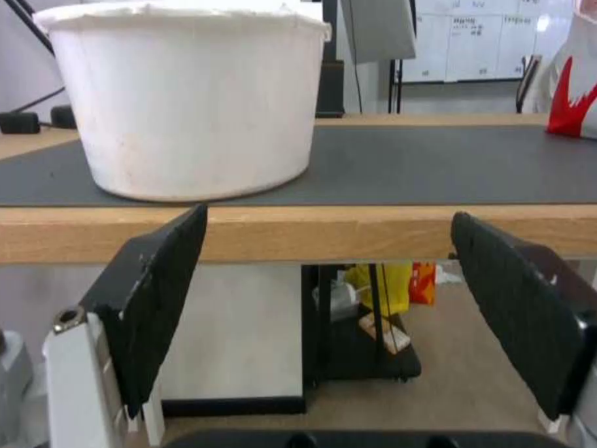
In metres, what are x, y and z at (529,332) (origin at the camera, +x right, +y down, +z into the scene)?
(0.064, 0.022, 0.085)

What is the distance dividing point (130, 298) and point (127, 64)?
0.482 feet

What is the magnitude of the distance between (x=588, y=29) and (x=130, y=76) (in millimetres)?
537

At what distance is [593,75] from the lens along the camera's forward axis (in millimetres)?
415

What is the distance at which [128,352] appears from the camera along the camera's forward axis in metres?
0.079

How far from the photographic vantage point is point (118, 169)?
21.6 centimetres

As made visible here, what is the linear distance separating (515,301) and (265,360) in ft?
3.371

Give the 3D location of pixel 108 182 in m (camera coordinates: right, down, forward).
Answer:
(-0.134, -0.022, 0.226)

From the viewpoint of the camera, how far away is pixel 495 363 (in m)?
1.254

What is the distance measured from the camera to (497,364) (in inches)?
49.34

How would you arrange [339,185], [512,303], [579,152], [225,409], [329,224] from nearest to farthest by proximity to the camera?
1. [512,303]
2. [329,224]
3. [339,185]
4. [579,152]
5. [225,409]

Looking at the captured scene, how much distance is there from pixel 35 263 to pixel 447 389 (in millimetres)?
1264

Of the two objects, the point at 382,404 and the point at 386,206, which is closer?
the point at 386,206

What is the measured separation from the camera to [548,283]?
80 mm

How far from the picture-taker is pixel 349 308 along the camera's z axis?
137.6 centimetres

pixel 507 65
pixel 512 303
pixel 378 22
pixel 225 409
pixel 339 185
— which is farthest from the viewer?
pixel 507 65

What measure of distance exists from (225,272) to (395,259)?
815mm

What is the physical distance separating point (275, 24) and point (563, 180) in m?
0.264

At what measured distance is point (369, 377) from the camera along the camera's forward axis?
1141 millimetres

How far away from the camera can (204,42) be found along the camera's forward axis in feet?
0.612

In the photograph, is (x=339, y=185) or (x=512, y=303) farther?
(x=339, y=185)

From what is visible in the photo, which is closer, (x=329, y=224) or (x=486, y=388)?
(x=329, y=224)

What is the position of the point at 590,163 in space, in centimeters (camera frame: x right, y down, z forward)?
(30.2, -4.7, 32.0)
